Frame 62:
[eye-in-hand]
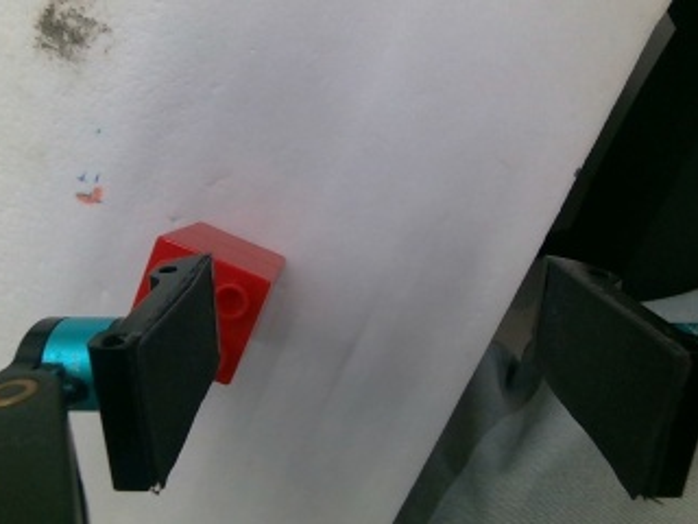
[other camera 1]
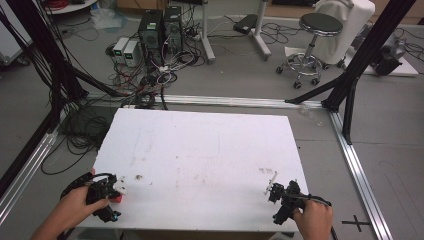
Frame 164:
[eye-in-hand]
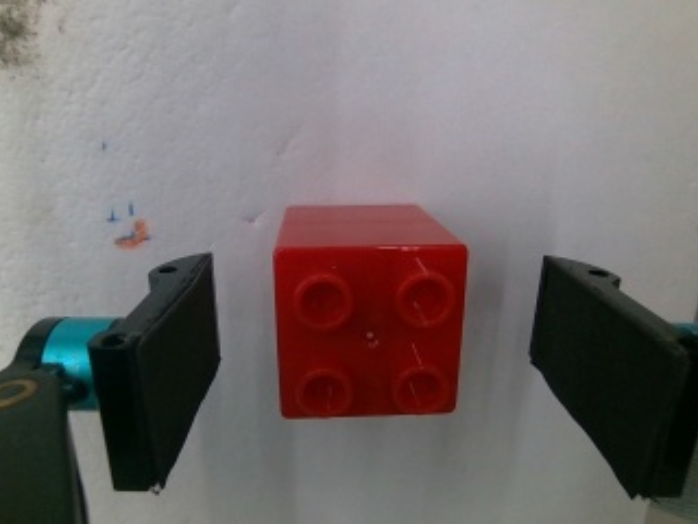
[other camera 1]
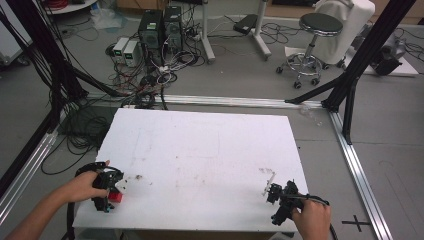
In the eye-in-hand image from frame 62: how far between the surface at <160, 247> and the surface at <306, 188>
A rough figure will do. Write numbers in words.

six centimetres

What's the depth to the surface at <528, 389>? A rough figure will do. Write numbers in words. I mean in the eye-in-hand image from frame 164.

thirteen centimetres

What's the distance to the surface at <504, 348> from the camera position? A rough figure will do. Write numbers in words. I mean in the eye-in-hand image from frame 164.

twelve centimetres

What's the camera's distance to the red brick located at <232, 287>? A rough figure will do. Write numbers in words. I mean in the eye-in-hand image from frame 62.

eleven centimetres

